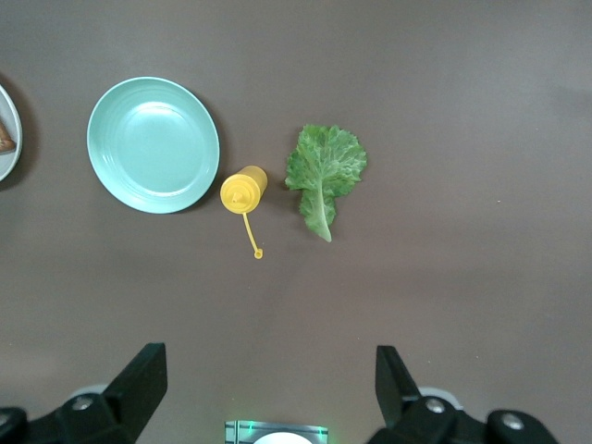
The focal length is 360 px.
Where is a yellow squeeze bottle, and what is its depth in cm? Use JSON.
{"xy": [243, 189], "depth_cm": 41.5}
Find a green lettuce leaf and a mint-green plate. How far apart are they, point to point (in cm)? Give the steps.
Green lettuce leaf: at (327, 161), depth ≈ 53.7 cm
Mint-green plate: at (153, 143), depth ≈ 54.7 cm
Offset across the image ≈ 26.9 cm
Depth offset = 54.7 − 53.7 = 1.0 cm
Total distance = √(offset across the image² + depth offset²) = √(26.9² + 1.0²) = 26.9 cm
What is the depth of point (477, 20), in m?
0.496
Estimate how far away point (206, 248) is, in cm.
59.3
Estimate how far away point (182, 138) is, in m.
0.544
